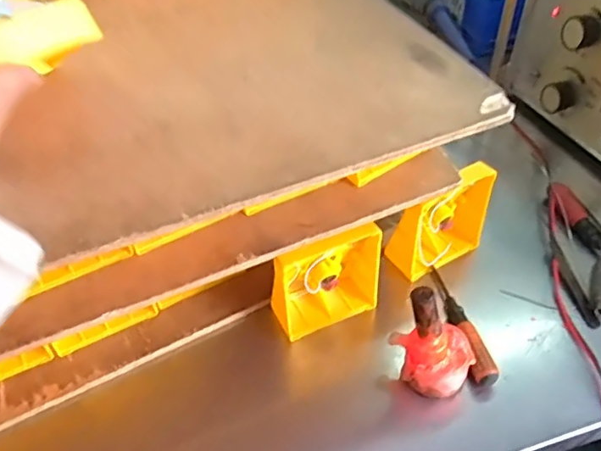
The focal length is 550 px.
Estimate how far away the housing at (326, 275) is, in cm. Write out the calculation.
Opposite edges: (270, 304), (380, 259)
Real size across the view ≈ 9.5 cm
Apparent size = √((380 - 270)² + (304 - 259)²) = 119 px
Depth = focal length × real size / apparent size = 550 × 9.5 / 119 = 43.9 cm
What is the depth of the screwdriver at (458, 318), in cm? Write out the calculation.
Opposite edges: (431, 268), (490, 386)
Real size across the view ≈ 10.8 cm
Apparent size = √((490 - 431)² + (386 - 268)²) = 132 px
Depth = focal length × real size / apparent size = 550 × 10.8 / 132 = 45.0 cm
